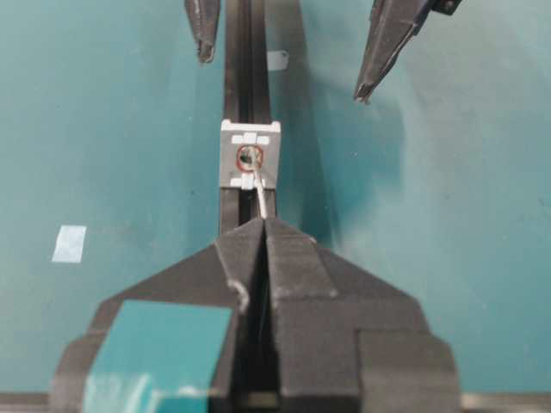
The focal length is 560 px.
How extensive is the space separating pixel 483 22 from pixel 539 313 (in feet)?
0.726

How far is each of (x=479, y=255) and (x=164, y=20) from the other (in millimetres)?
223

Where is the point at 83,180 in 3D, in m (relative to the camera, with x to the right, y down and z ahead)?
(-0.082, -0.015, 0.242)

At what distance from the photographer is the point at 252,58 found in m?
0.248

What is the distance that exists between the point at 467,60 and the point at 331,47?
81 mm

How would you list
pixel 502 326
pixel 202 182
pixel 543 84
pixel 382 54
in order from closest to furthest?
1. pixel 382 54
2. pixel 502 326
3. pixel 202 182
4. pixel 543 84

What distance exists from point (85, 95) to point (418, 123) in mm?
170

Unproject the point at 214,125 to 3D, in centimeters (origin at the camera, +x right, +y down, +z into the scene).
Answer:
(-2.8, -4.4, 27.3)

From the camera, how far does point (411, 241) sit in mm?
237

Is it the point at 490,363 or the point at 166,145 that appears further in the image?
the point at 166,145

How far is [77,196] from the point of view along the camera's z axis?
236mm

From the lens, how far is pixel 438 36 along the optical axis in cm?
34.8

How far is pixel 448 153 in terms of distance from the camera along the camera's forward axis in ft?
0.905

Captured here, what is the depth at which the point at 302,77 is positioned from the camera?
1.008 feet

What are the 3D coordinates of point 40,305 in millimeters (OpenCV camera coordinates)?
(-84, 33, 201)

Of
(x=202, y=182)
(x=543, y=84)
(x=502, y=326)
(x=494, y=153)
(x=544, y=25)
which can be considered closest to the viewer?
(x=502, y=326)

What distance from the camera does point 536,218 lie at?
25.2 cm

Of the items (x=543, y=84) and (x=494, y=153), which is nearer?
(x=494, y=153)

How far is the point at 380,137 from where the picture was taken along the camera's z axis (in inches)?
11.01

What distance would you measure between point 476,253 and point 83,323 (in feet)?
0.522

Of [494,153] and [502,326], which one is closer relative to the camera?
[502,326]

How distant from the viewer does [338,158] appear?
267 mm

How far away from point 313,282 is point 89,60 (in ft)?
0.814
